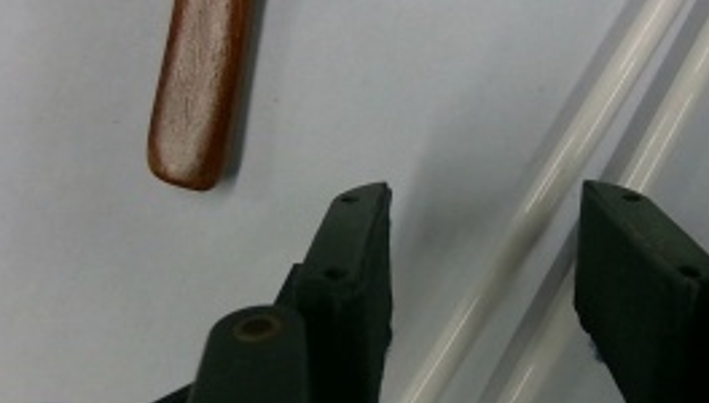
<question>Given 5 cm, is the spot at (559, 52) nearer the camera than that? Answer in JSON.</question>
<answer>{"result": false}</answer>
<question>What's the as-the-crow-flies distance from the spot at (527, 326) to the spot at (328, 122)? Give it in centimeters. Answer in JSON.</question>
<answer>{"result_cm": 6.2}</answer>
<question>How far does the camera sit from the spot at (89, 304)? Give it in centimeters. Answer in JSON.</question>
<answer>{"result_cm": 14.4}</answer>
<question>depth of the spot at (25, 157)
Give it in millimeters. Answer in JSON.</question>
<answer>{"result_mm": 137}</answer>
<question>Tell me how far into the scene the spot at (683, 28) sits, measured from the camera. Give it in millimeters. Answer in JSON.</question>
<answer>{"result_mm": 103}</answer>
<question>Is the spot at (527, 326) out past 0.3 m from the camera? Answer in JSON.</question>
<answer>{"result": false}</answer>
